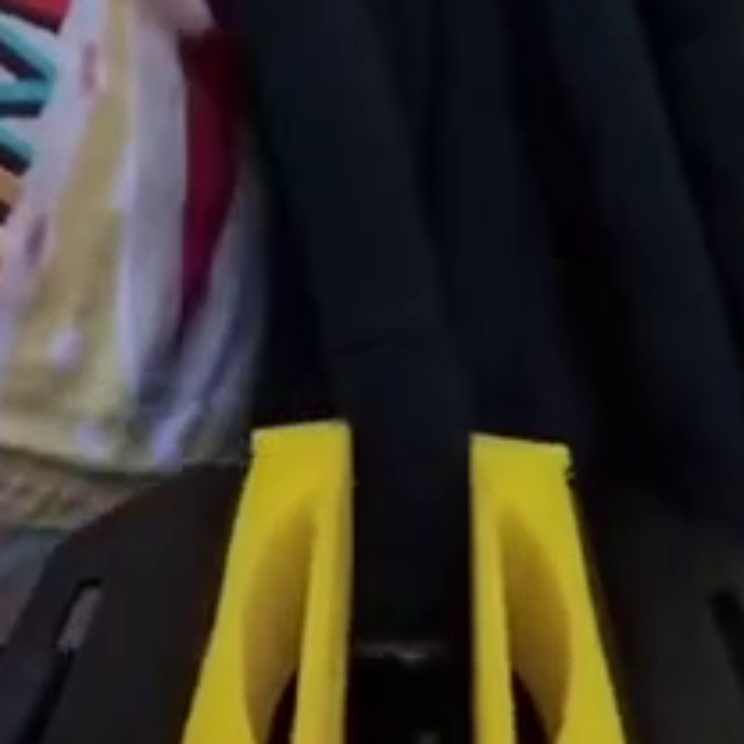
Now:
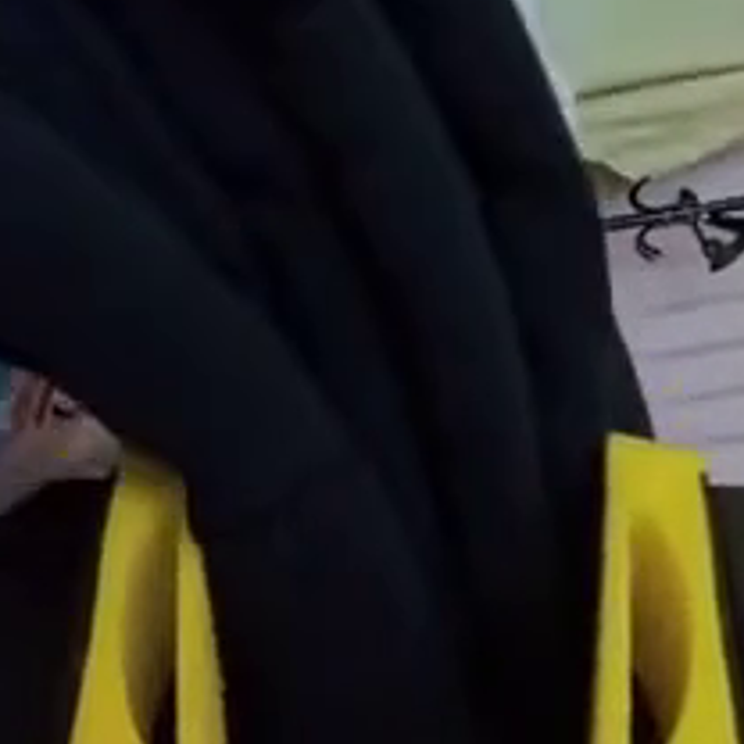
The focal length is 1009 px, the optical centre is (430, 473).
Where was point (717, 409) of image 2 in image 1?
out of view
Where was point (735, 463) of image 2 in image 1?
out of view
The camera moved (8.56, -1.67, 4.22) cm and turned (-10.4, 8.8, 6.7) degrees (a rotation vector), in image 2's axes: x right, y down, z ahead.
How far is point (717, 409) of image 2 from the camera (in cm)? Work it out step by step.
Match in image 1: out of view, so can't triangulate
Estimated depth ~ 243.9 cm
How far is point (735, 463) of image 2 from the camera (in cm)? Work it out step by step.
Match in image 1: out of view, so can't triangulate
Estimated depth ~ 241.7 cm
